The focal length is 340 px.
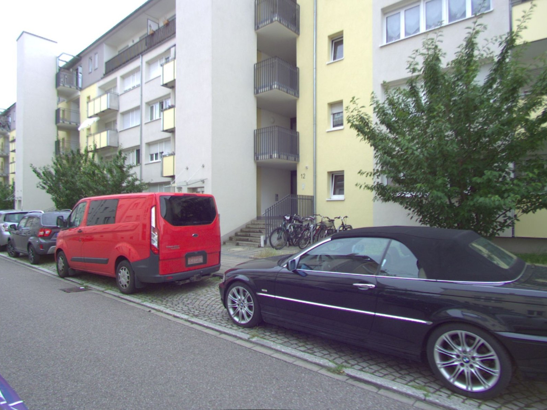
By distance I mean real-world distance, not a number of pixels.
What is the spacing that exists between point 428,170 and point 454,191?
1376 millimetres

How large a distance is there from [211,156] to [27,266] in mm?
6754

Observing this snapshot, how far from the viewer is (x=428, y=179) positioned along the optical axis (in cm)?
799

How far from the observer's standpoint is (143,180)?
76.4 ft

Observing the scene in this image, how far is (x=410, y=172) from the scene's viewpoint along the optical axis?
7.68m

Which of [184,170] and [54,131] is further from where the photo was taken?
[54,131]

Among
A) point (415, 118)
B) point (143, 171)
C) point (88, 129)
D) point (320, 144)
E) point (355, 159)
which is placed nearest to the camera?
point (415, 118)

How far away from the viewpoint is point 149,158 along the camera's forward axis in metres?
23.4

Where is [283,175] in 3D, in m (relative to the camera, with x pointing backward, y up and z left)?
(-17.82, 1.50, -0.51)

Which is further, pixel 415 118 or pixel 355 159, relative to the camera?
pixel 355 159

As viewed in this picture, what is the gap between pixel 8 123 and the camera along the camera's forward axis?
155 ft

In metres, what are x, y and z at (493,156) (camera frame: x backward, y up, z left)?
(-8.78, 1.18, -5.49)

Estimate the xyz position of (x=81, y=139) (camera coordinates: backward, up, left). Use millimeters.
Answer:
(-30034, 5774, 17341)

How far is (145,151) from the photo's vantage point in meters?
23.2

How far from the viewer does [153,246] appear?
6.18 meters

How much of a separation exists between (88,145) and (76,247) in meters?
23.0

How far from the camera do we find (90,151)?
81.7 feet

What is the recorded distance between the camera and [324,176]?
14241 millimetres

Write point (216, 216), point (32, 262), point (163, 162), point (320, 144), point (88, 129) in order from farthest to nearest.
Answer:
1. point (88, 129)
2. point (163, 162)
3. point (320, 144)
4. point (32, 262)
5. point (216, 216)

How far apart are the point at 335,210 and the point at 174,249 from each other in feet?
29.0

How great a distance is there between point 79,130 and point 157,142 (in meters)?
13.3

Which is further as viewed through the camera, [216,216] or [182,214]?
[182,214]

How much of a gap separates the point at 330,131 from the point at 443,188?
7.31 m
